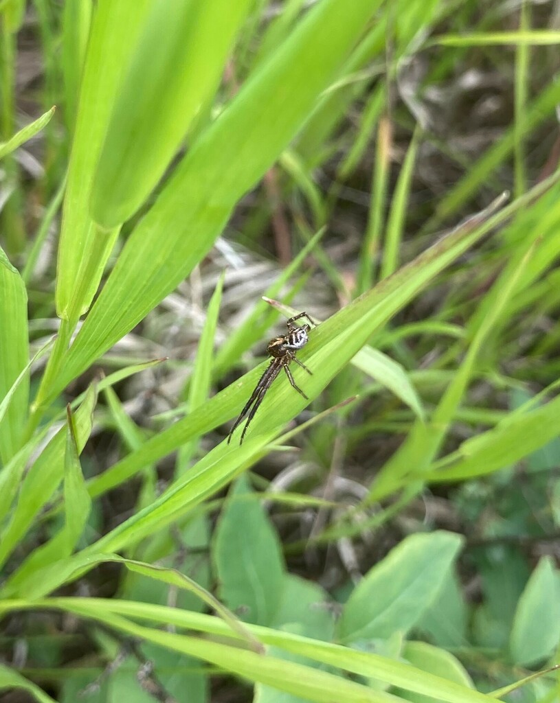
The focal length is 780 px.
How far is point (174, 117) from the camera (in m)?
0.073
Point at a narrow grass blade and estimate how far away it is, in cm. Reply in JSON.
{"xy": [315, 353], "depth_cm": 9.8}
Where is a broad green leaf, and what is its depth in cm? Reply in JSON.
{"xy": [247, 559], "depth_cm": 13.5}
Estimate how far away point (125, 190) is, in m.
0.076
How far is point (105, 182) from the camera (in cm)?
7.5
